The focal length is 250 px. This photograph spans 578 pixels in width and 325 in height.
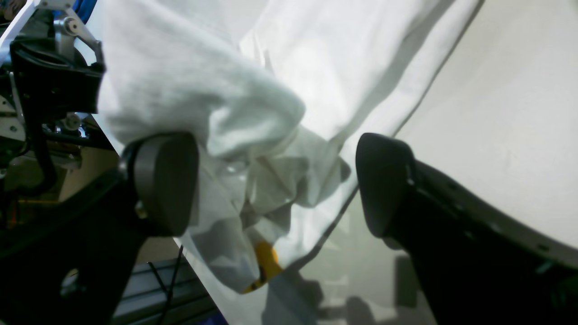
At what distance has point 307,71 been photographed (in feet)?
0.535

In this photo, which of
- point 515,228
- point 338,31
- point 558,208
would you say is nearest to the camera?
point 515,228

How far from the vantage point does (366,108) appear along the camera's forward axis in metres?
0.147

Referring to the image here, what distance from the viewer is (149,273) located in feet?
0.887

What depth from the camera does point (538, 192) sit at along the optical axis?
0.364 feet

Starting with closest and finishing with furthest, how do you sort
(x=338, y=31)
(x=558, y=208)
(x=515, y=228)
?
(x=515, y=228) → (x=558, y=208) → (x=338, y=31)

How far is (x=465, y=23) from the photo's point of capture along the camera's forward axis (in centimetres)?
13.5

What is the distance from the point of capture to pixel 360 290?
155 mm

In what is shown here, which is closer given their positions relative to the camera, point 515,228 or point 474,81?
point 515,228

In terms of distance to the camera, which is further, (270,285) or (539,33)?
(270,285)

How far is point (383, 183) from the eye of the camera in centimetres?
8.1

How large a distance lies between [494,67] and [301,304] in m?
0.188

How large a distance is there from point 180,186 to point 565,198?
0.158 meters

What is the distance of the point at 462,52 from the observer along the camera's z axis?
0.449 feet

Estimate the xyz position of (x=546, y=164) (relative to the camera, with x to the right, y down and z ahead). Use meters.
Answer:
(0.117, 0.001, 0.111)

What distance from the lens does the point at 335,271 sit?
165mm

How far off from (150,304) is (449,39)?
32.1cm

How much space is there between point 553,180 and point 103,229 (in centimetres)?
17.2

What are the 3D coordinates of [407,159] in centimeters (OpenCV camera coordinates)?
(3.4, -0.1, 7.0)

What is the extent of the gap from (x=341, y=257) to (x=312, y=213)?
0.165 feet

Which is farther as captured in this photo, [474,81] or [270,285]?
[270,285]

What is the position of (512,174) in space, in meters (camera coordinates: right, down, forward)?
(0.107, 0.005, 0.117)

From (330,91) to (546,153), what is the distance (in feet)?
0.354
